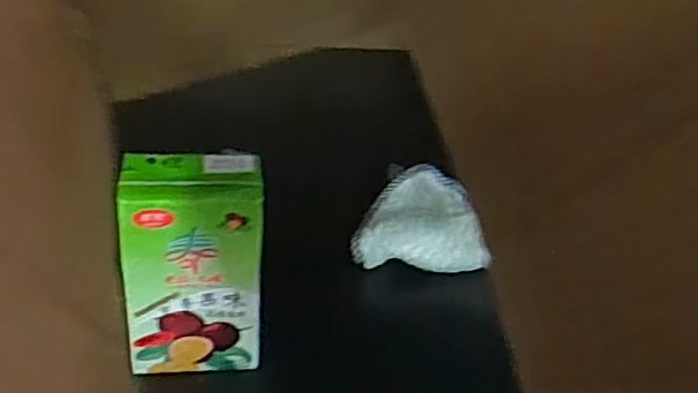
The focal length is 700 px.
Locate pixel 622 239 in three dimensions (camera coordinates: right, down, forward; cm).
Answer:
(6.4, 1.0, 16.3)

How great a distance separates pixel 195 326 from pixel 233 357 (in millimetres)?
28

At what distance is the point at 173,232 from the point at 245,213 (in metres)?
0.034

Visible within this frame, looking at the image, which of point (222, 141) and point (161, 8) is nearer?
point (161, 8)

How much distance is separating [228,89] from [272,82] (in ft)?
0.101

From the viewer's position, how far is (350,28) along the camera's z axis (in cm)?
24.0

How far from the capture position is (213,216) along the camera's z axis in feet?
1.031

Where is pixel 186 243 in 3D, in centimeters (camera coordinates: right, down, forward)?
(-7.5, 2.2, 32.1)

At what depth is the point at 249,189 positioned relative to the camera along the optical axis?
31.6 cm

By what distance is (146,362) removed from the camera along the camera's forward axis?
1.155 ft

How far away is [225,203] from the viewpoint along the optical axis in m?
0.313

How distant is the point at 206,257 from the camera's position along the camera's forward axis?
327 mm

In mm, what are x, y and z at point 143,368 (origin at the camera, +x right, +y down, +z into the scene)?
(-103, 86, 352)

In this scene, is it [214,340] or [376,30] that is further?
[214,340]

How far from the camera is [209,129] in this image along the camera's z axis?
0.472m

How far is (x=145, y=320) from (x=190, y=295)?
1.02 inches

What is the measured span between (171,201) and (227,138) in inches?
6.84

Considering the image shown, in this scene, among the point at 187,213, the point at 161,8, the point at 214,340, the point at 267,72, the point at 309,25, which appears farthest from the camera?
the point at 267,72

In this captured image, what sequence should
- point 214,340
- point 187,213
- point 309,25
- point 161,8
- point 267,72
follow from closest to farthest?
point 161,8 → point 309,25 → point 187,213 → point 214,340 → point 267,72

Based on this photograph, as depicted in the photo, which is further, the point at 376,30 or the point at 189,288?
the point at 189,288

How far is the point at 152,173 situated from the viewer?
1.054 ft

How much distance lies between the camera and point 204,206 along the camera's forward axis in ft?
1.019
